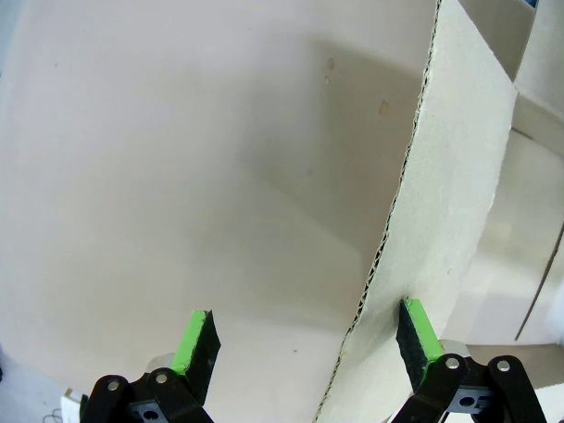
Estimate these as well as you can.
The estimated depth of the spot at pixel (x=537, y=43) from the camera is 15.6 centimetres.
The vector from the spot at pixel (x=225, y=331) to the spot at pixel (x=533, y=46) has a length of 35.6 centimetres.
From the viewpoint of this photo, the spot at pixel (x=344, y=200) is 28.8 centimetres away.
The depth of the spot at pixel (x=132, y=32) is 24.1 centimetres.
The distance between the lens and the spot at pixel (x=66, y=283) is 29.3 centimetres.
Relative to the camera, the spot at pixel (x=225, y=331) sits at a depth of 31.4 centimetres.
Of the spot at pixel (x=533, y=46) and the spot at pixel (x=342, y=208), the one farther from the camera is the spot at pixel (x=342, y=208).
